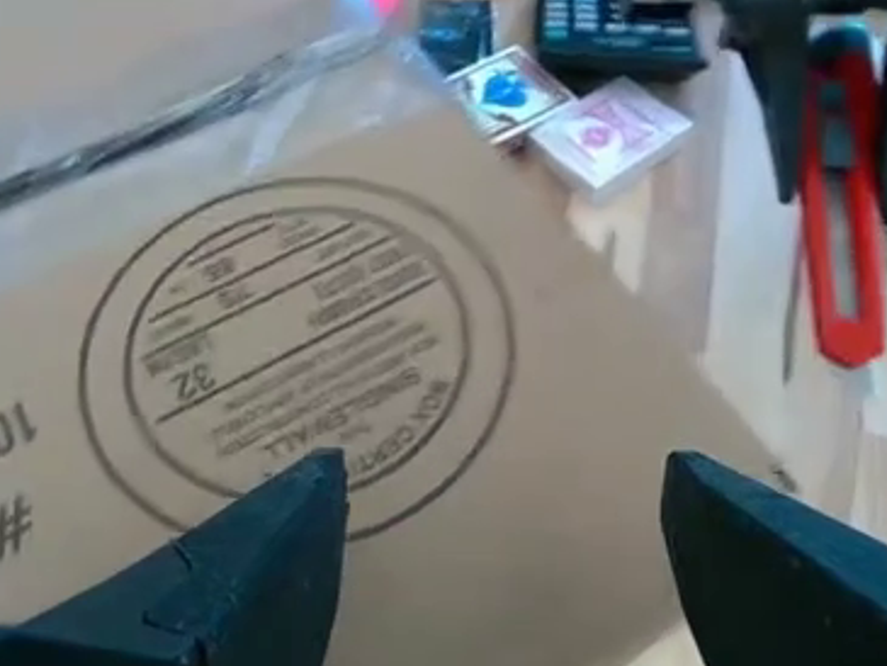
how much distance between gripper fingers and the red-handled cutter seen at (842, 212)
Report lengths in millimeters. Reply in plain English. From the fingertips, the distance to the red-handled cutter seen at (842, 212) comes to 263 millimeters.
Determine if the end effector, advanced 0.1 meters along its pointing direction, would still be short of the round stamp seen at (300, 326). Nope
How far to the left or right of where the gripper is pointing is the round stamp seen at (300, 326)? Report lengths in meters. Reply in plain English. The lateral offset of the round stamp seen at (300, 326) from the gripper fingertips is 0.037 meters left.
